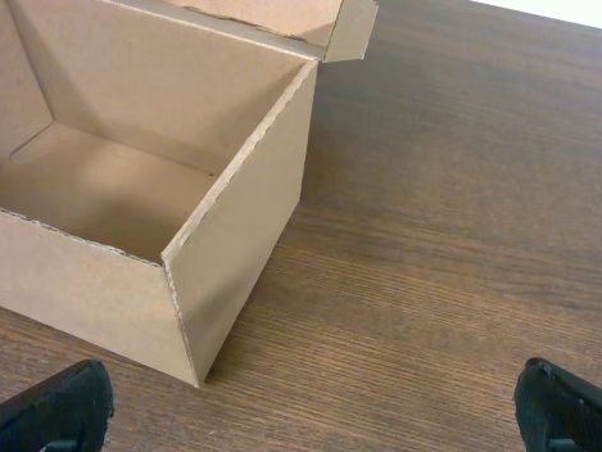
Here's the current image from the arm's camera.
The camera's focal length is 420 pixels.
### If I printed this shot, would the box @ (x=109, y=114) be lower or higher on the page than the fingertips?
Higher

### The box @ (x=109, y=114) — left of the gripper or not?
Yes

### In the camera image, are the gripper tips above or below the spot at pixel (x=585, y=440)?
Above

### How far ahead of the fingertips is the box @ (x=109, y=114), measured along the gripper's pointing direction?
About 0.206 m

